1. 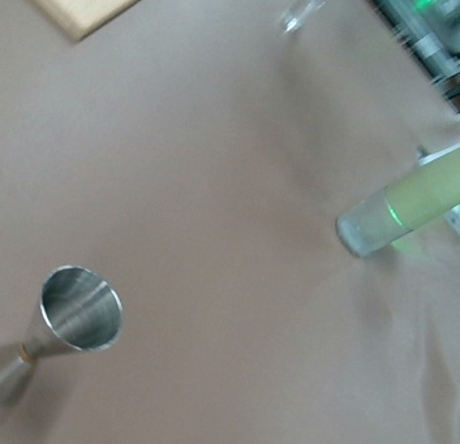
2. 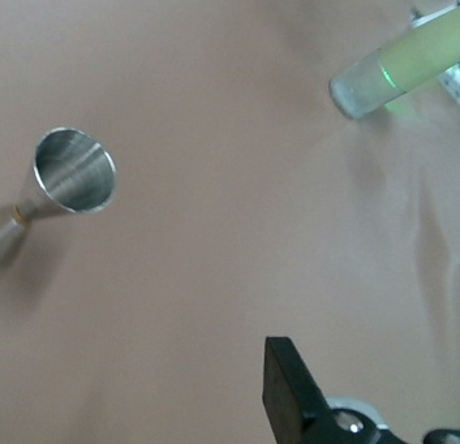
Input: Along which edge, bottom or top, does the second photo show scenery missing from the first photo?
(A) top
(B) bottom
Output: (B) bottom
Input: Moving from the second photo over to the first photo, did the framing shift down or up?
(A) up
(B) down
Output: (A) up
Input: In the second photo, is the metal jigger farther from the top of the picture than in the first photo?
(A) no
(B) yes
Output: (A) no
